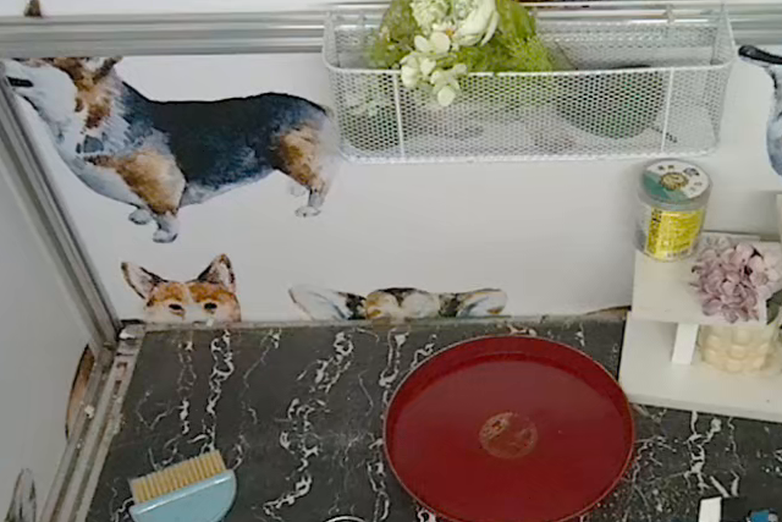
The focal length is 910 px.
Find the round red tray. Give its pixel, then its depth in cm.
(508, 432), 111.9 cm
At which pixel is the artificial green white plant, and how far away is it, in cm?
(455, 17), 80.1 cm
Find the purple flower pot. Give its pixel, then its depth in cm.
(742, 285), 96.7 cm
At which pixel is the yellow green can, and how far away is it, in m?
(672, 196), 1.027 m
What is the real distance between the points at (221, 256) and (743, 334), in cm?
67.4
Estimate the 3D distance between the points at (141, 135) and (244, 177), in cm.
12.2
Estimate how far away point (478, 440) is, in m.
1.118
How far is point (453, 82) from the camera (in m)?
0.817
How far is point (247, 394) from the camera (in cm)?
116.7
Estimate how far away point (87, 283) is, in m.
1.184
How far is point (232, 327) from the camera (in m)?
1.250
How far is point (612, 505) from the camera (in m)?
1.054
